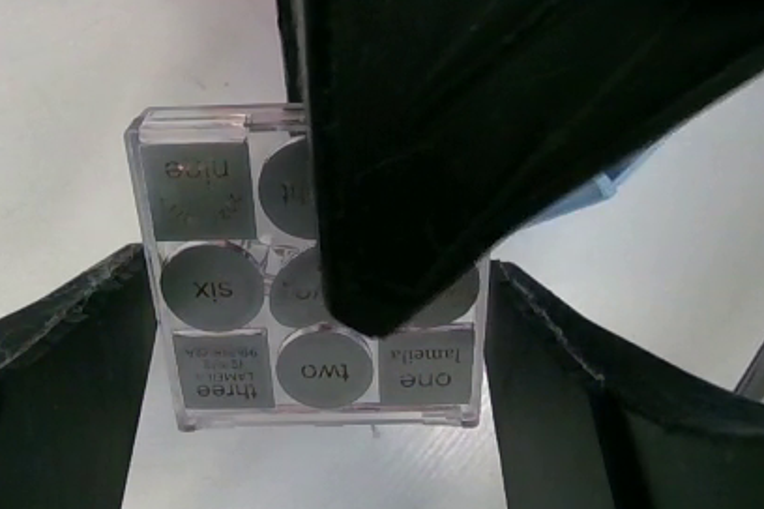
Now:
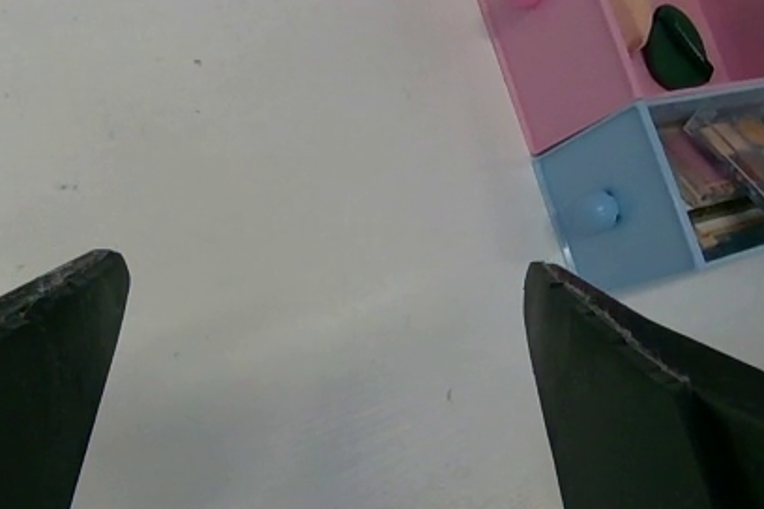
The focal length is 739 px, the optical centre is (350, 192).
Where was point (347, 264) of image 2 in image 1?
hidden
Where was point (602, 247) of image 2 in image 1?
hidden
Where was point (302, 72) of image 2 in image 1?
[49, 112]
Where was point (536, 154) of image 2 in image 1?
hidden
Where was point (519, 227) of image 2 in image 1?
hidden
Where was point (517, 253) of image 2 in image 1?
hidden
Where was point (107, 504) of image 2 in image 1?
out of view
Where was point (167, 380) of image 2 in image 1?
out of view
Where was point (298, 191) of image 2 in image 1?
hidden
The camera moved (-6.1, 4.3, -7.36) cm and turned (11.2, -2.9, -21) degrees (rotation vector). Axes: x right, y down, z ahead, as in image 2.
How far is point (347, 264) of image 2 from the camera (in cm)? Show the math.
In image 1: hidden, so can't triangulate
Estimated depth ~ 31.4 cm
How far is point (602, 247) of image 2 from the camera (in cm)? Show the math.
In image 1: hidden, so can't triangulate
Estimated depth ~ 33.8 cm
